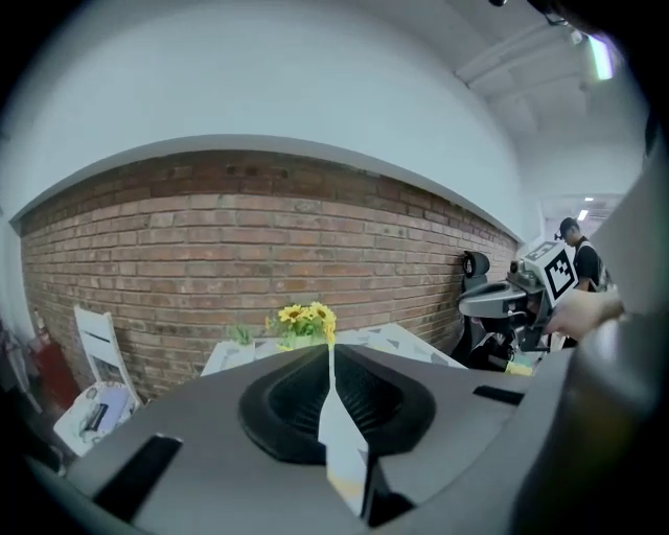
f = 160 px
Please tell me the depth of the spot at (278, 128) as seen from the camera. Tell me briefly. Approximately 35.8 cm.
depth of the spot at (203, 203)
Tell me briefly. Roughly 43.4 cm.
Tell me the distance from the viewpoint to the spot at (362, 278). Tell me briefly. It's about 66.1 cm away.
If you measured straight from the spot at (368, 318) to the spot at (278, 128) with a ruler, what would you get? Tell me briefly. Looks like 79.5 cm.
